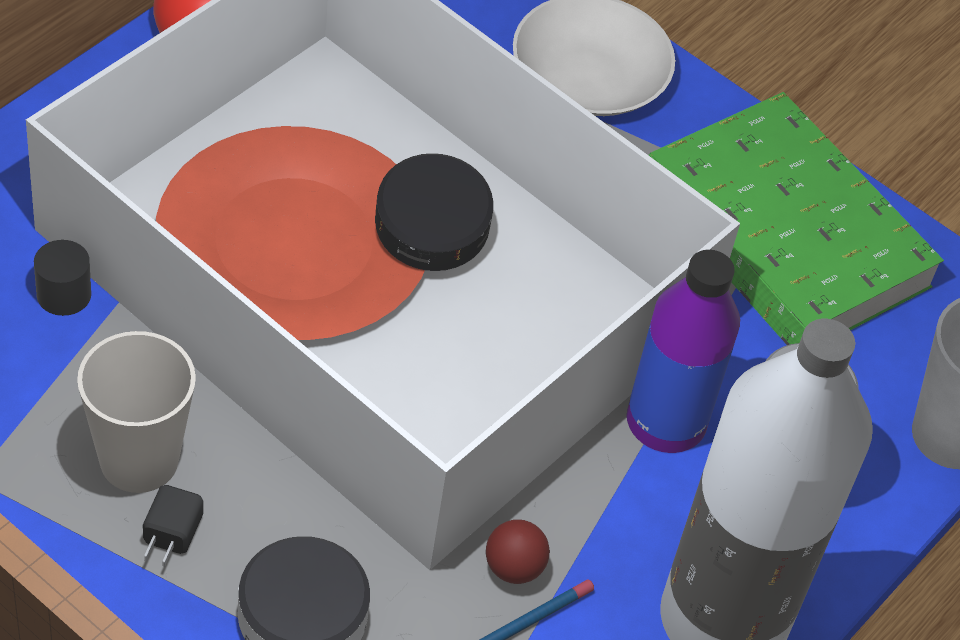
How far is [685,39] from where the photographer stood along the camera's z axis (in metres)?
3.129

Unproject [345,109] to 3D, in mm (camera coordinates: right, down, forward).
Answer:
(-104, -163, 1753)

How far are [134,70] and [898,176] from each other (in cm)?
161.3

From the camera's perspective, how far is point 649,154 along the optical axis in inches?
67.64

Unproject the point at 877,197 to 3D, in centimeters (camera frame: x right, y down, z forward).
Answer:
(30.2, -9.3, 171.4)

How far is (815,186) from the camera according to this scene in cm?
171.4

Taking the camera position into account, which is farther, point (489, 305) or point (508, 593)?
point (489, 305)

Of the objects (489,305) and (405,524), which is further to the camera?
(489,305)

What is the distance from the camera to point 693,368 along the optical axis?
151.1cm

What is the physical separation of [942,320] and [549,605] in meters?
0.333

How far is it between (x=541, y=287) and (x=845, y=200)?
24.4 cm

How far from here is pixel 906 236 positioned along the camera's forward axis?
1.693 m

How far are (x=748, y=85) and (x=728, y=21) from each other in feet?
0.400

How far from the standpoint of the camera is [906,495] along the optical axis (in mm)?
1592

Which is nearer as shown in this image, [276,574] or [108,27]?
[276,574]

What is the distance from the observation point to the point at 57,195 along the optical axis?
1.593 meters

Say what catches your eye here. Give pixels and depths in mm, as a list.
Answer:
- bottle (770, 493): 1323 mm
- plate (292, 226): 1672 mm

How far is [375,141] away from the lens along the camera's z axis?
1.736 m
